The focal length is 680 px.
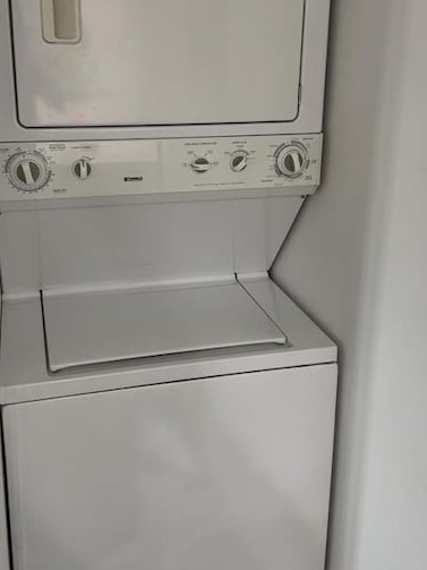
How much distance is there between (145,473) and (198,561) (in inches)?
10.7

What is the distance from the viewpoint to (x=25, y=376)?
1.29 metres

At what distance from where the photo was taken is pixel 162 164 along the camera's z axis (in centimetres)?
143

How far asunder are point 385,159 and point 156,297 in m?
0.67

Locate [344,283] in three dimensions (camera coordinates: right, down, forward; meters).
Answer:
(0.28, 0.00, 1.46)

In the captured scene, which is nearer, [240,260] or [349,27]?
[349,27]

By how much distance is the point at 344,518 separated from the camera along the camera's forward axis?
1.58 m

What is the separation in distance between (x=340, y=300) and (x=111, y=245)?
0.55 m

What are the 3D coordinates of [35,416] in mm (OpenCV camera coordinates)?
(-329, 240, 1287)

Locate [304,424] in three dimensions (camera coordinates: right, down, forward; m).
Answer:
(0.19, 0.30, 1.50)

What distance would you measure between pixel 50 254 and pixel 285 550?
86 centimetres

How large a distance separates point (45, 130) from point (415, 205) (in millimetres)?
728

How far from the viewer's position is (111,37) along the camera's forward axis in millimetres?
1300

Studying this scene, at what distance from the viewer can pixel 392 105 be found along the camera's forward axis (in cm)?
122

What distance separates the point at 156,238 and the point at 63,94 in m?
0.45

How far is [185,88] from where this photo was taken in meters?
1.38

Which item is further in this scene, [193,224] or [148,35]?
[193,224]

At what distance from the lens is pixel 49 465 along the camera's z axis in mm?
1332

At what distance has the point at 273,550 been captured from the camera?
1.59 meters

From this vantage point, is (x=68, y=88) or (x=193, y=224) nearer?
(x=68, y=88)

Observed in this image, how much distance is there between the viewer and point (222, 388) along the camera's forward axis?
1398 mm
